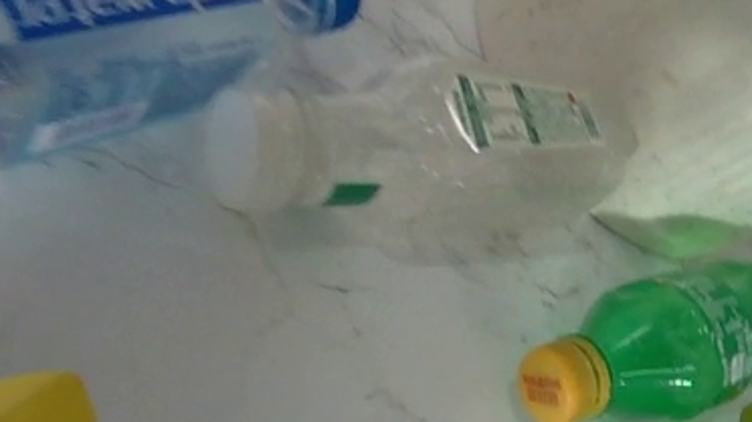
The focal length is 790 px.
When passing the white-capped bottle @ <417, 140> over to the blue-labelled bottle @ <83, 25>, does the object travel leftward in the photo?
A: yes B: no
Answer:
A
If fog creeps into the image from the top edge, which of the blue-labelled bottle @ <83, 25> or the white-capped bottle @ <417, 140> is swallowed first?
A: the white-capped bottle B: the blue-labelled bottle
Answer:
B
In image terms, which way, right or left, should the gripper shift to go from the blue-labelled bottle @ <83, 25> over to the white-capped bottle @ <417, 140>?
A: right B: left
Answer:
A
